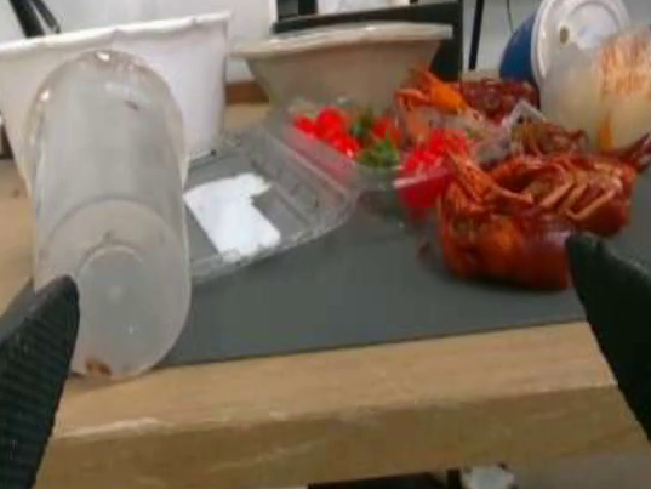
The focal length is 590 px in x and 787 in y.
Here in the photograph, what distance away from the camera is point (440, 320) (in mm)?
244

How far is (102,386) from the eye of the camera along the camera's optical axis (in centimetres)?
21.9

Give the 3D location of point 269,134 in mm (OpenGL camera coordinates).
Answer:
(-41, 61, -437)

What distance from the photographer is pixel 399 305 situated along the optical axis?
259 mm

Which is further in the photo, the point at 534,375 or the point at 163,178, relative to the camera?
the point at 163,178

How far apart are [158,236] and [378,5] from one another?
0.603 m

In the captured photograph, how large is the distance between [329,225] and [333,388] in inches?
3.94

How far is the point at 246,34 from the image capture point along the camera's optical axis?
30.16 inches

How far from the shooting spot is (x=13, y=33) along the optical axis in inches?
30.68

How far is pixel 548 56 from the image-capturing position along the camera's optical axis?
51.3 cm

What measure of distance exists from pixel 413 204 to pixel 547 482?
1.204m

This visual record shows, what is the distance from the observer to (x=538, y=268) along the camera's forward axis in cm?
25.7

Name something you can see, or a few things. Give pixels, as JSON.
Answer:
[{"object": "clear plastic cup", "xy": [113, 206]}]

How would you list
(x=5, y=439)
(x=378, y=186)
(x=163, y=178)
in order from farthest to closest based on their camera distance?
(x=378, y=186) → (x=163, y=178) → (x=5, y=439)

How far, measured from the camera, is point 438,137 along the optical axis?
0.347 meters

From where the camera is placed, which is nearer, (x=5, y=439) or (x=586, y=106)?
(x=5, y=439)

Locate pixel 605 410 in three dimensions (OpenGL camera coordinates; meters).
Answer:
(0.093, -0.042, -0.207)

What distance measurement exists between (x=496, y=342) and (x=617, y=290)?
12.5cm
